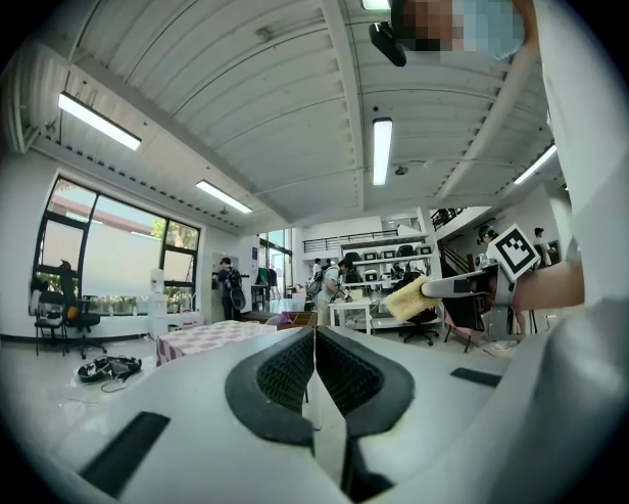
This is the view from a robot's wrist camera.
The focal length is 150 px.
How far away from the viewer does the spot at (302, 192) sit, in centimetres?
Roughly 307.8 cm
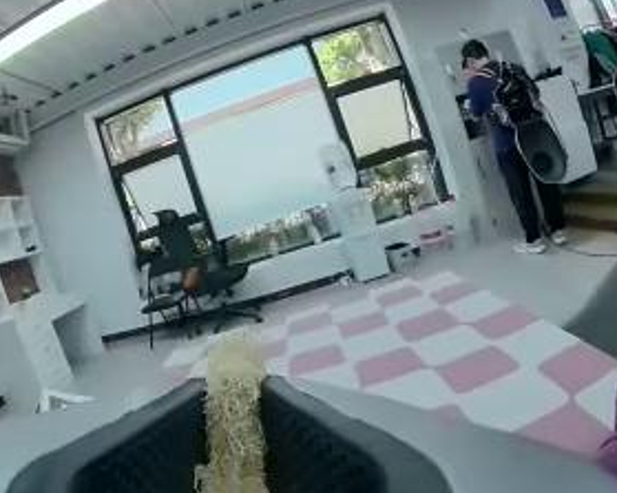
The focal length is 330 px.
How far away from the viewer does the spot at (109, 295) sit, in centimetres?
Roughly 327.9 cm
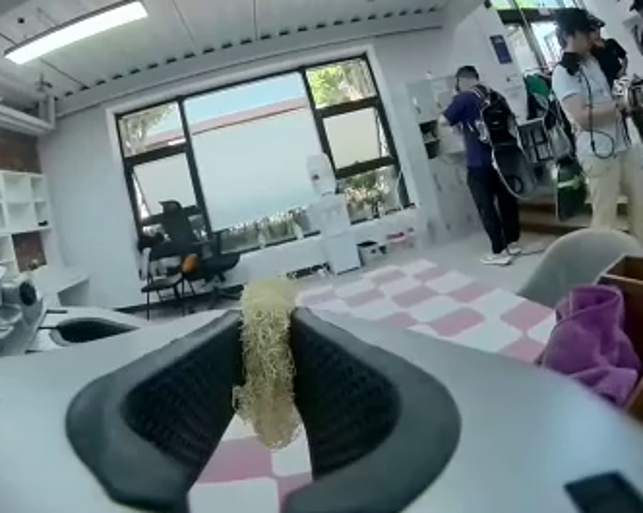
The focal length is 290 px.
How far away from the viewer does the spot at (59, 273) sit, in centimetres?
Roughly 256.2 cm
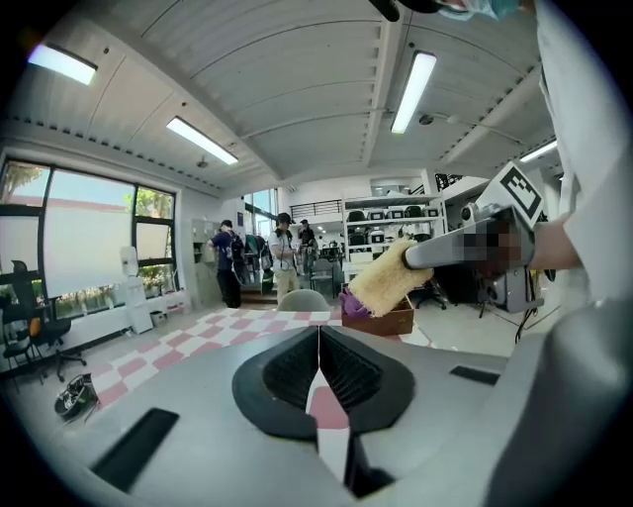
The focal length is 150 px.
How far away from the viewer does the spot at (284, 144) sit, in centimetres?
Roughly 225.1 cm
